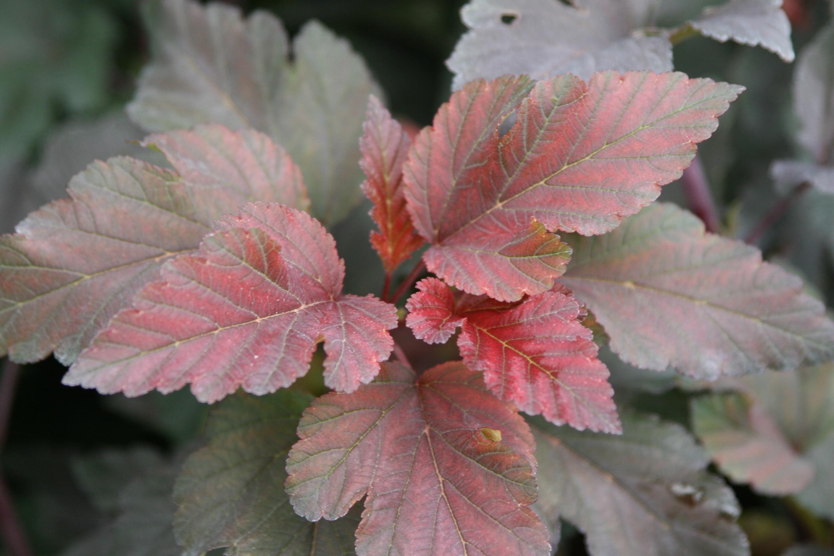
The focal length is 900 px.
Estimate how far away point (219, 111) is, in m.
0.217
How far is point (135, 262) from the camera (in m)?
0.171
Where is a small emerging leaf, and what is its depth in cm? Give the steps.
Location: (242, 316)
Opposite edges: (67, 373), (392, 306)
Span in the image = sqrt((392 - 67)**2 + (373 - 306)**2) = 332 px
Real span ~ 5.5 cm
Depth = focal length * real span / span in the image = 900 * 5.5 / 332 = 14.9 cm
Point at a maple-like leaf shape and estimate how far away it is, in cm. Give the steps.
Location: (547, 169)
Opposite edges: (417, 229), (737, 87)
Span in the image = sqrt((737 - 417)**2 + (229 - 87)**2) = 350 px
Real span ~ 6.4 cm
Depth = focal length * real span / span in the image = 900 * 6.4 / 350 = 16.5 cm
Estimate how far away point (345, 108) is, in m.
0.216
